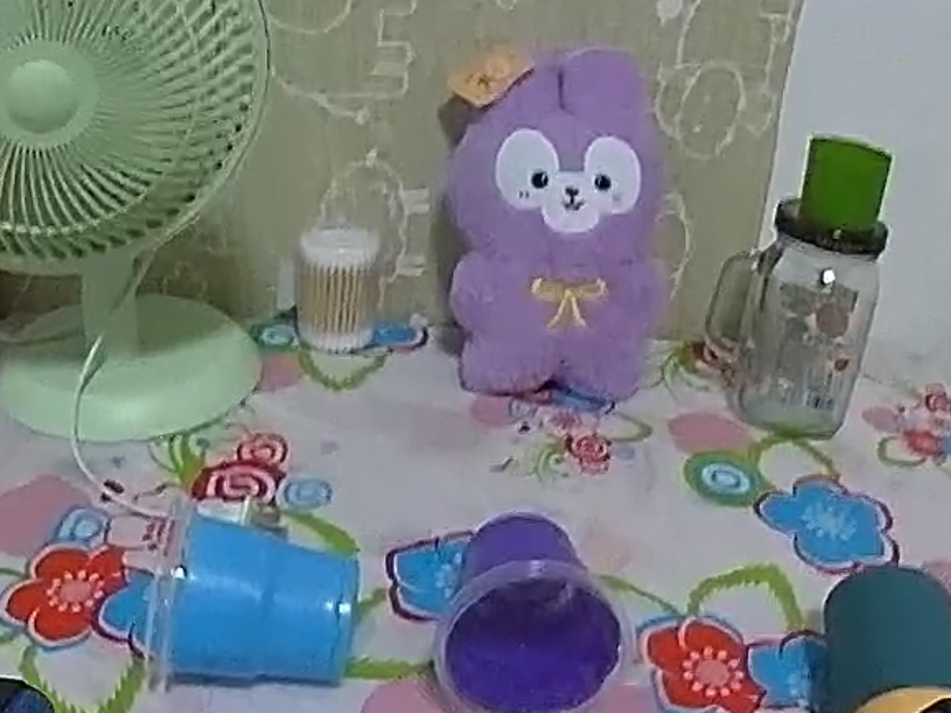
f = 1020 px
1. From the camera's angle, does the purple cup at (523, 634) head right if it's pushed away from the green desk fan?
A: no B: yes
B
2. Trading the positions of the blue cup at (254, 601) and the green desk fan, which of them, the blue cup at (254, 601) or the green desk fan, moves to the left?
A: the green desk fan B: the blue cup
B
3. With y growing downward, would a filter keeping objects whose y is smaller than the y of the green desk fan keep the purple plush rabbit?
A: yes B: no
B
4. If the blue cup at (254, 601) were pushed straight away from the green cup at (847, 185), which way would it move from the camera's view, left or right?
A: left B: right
A
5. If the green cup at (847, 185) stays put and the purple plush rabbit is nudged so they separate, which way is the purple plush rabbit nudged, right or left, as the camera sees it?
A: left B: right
A
